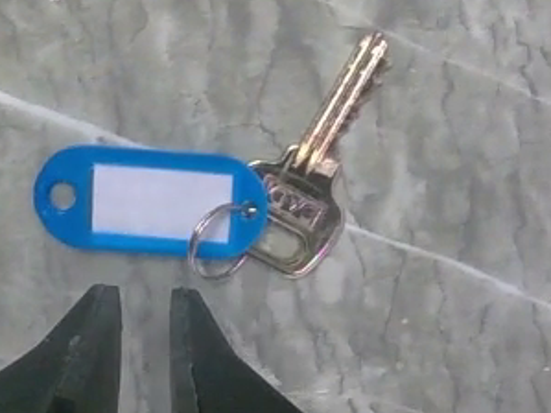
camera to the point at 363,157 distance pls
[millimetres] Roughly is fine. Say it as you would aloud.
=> One hundred seventy-three millimetres.
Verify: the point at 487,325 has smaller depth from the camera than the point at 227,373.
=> No.
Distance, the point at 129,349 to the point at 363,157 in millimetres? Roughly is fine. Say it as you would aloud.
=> Sixty-six millimetres.
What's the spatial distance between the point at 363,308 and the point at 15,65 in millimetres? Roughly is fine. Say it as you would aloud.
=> Ninety-one millimetres.
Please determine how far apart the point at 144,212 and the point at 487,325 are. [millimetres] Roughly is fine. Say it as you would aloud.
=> Seventy-nine millimetres.
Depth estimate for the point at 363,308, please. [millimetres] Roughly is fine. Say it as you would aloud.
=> One hundred seventy-nine millimetres.
